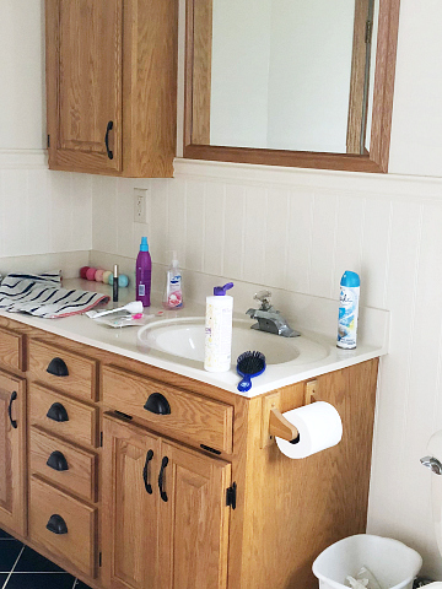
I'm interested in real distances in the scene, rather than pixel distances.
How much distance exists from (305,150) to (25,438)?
1214 millimetres

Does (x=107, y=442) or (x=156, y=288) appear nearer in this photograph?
(x=107, y=442)

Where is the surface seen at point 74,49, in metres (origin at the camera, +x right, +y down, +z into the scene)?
(-0.47, -0.78, 2.54)

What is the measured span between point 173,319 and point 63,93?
87 centimetres

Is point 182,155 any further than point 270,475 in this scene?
Yes

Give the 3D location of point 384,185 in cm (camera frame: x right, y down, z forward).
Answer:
(42, -28, 204)

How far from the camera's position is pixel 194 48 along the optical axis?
2.44m

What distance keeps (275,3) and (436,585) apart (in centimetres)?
154

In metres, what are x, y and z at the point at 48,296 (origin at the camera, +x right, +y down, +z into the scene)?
(-0.54, 0.01, 2.49)

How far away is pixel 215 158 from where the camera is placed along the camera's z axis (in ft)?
7.94

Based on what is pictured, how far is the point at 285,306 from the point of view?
232cm

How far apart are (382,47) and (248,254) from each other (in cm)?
72

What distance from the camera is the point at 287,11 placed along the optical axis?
217cm

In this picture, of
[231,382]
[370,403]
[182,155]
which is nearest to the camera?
[231,382]

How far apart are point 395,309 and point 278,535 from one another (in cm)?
64

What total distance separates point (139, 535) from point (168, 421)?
35 cm

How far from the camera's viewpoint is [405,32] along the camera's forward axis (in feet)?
6.40

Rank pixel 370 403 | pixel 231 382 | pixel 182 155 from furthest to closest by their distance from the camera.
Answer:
pixel 182 155 → pixel 370 403 → pixel 231 382

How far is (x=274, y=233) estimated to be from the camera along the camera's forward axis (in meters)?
2.32

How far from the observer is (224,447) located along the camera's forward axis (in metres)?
1.83

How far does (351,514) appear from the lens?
2.15 m

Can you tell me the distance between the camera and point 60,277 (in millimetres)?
2787

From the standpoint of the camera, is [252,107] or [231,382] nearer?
[231,382]
